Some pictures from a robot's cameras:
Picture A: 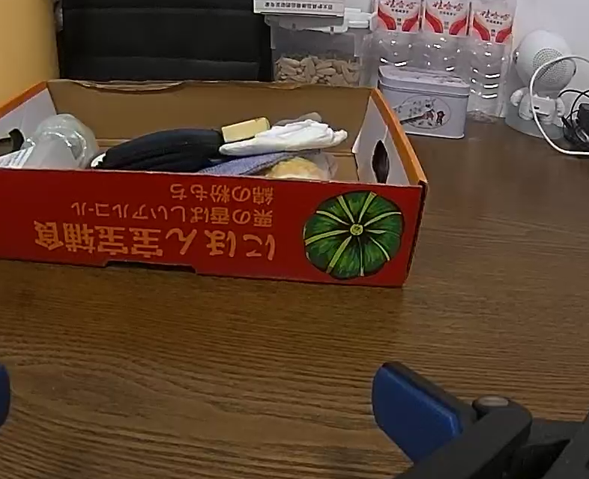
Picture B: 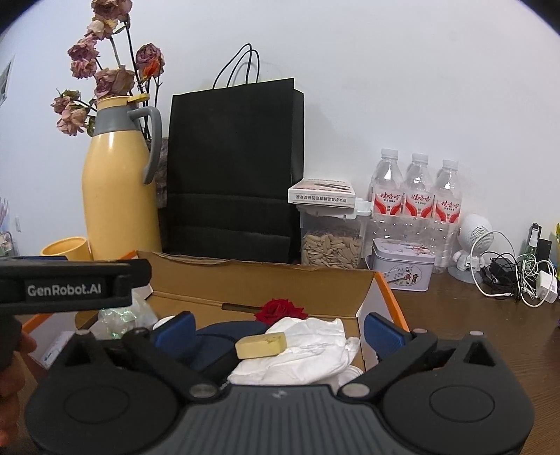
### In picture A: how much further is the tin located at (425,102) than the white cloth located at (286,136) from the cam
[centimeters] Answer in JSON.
{"answer_cm": 25.3}

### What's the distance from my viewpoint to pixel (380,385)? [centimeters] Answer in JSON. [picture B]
{"answer_cm": 5.8}

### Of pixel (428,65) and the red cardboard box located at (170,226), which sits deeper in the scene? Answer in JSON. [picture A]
{"answer": "pixel (428,65)"}

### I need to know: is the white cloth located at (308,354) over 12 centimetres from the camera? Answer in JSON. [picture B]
{"answer": true}

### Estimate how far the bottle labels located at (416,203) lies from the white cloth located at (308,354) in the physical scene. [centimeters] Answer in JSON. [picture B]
{"answer_cm": 38.8}

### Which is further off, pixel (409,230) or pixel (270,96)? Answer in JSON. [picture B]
{"answer": "pixel (409,230)"}

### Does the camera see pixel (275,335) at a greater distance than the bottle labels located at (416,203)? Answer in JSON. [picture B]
{"answer": false}

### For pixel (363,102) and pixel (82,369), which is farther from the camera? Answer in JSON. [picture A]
{"answer": "pixel (363,102)"}

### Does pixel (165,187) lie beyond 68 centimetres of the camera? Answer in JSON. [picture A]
{"answer": false}

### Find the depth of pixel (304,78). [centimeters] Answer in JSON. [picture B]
{"answer_cm": 43.9}

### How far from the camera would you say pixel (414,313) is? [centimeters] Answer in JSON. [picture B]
{"answer_cm": 33.1}

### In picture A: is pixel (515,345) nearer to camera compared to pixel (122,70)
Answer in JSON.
{"answer": true}

